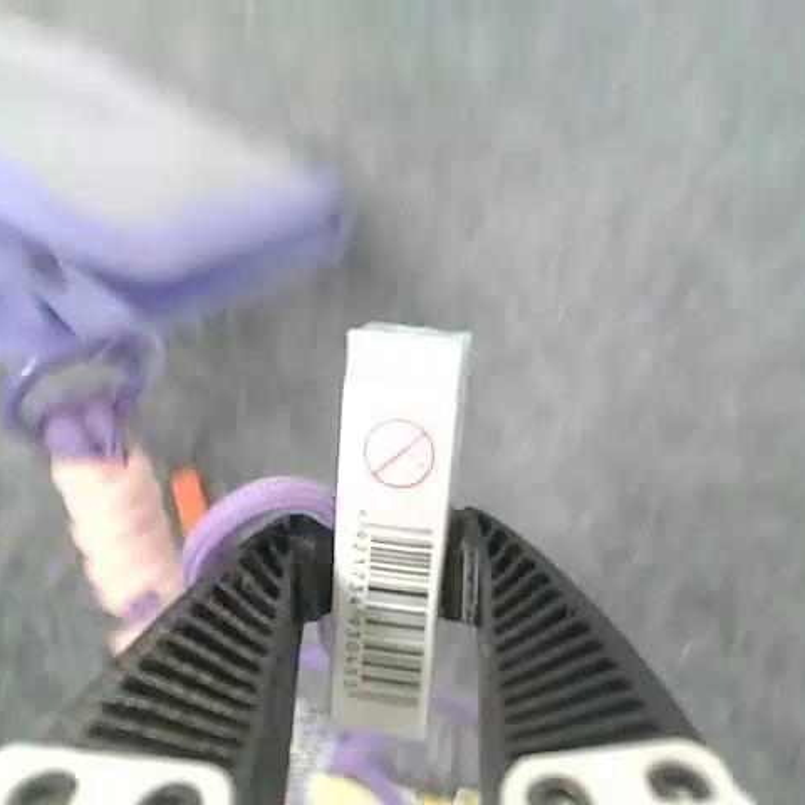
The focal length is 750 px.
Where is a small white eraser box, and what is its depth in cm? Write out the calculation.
Location: (396, 505)
Edge pixels: (364, 729), (409, 327)
Size in pixels = sqrt((409 - 364)^2 + (729 - 327)^2) = 405 px
Actual size ≈ 6.5 cm
Depth = focal length * actual size / size in pixels = 750 * 6.5 / 405 = 12.0 cm
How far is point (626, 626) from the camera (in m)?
0.265
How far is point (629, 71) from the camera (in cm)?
34.7
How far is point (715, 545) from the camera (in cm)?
27.8
